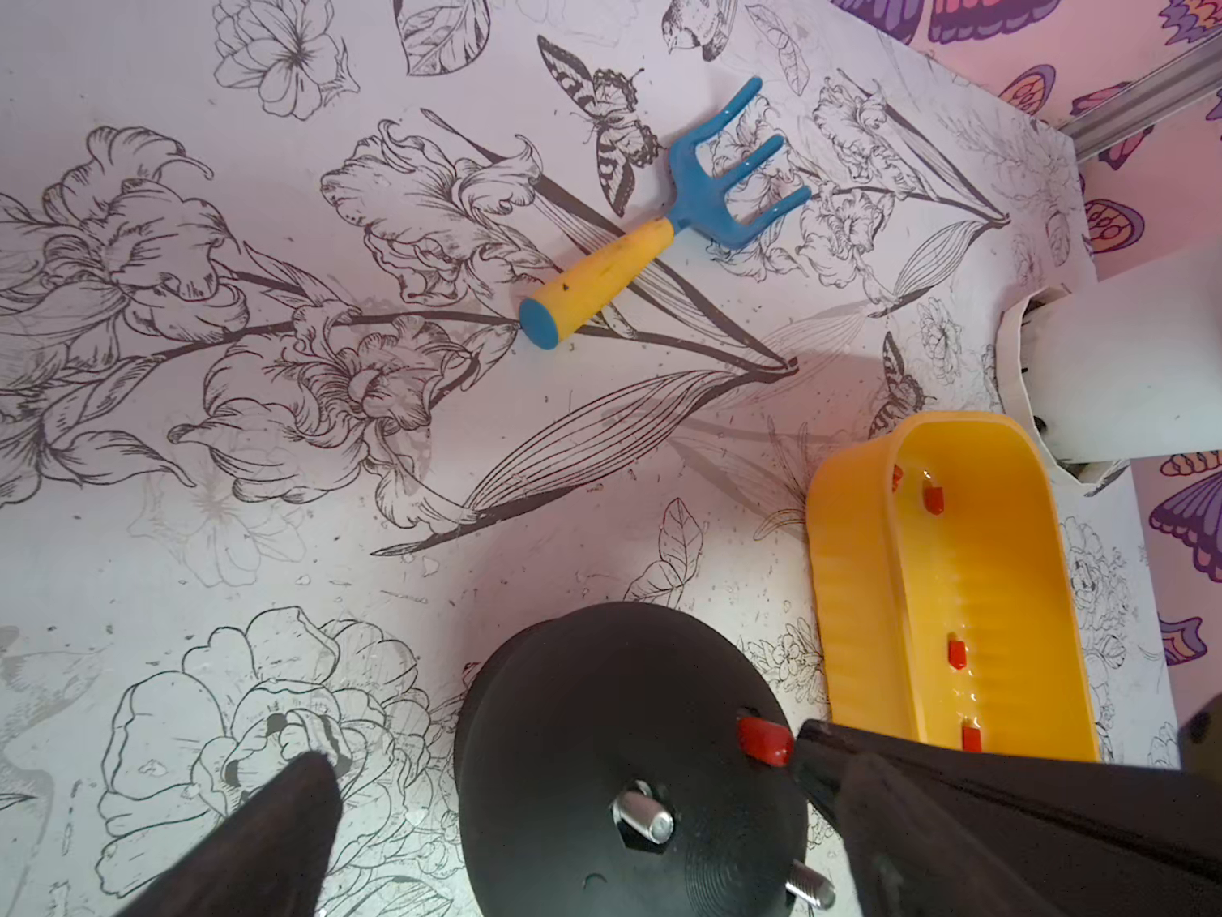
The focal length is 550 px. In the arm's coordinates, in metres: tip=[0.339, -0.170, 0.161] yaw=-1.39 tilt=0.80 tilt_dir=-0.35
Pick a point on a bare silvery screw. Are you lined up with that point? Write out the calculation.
Bare silvery screw: at (638, 808)
Where the gripper would land if lowered straight down: (426, 676)
Offset right in the image ≈ 0.033 m
Offset up in the image ≈ -0.020 m
Image right, in the arm's axes = (cos(yaw), sin(yaw)) = (cos(-1.39), sin(-1.39)) = (0.180, -0.984)
Image up, in the arm's axes = (-sin(yaw), cos(yaw)) = (0.984, 0.180)
Move = offset right × image right + offset up × image up = 0.033 × (0.180, -0.984) + (-0.020) × (0.984, 0.180) = (-0.014, -0.036) m
Goal = tip + move = (0.339, -0.170) + (-0.014, -0.036) = (0.325, -0.206) m
Distance to move = √((-0.014)² + (-0.036)²) = 0.039 m
Lined up (within 0.02 m)? 0.039 ≥ 0.02, so no
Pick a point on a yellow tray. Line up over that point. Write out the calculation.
Yellow tray: at (924, 579)
Where the gripper would land if lowered straight down: (426, 676)
Offset right in the image ≈ 0.333 m
Offset up in the image ≈ 0.039 m
Image right, in the arm's axes = (cos(yaw), sin(yaw)) = (cos(-1.39), sin(-1.39)) = (0.180, -0.984)
Image up, in the arm's axes = (-sin(yaw), cos(yaw)) = (0.984, 0.180)
Move = offset right × image right + offset up × image up = 0.333 × (0.180, -0.984) + 0.039 × (0.984, 0.180) = (0.098, -0.321) m
Goal = tip + move = (0.339, -0.170) + (0.098, -0.321) = (0.437, -0.491) m
Distance to move = √(0.098² + (-0.321)²) = 0.336 m
Already lined up (within 0.02 m)? 0.336 ≥ 0.02, so no
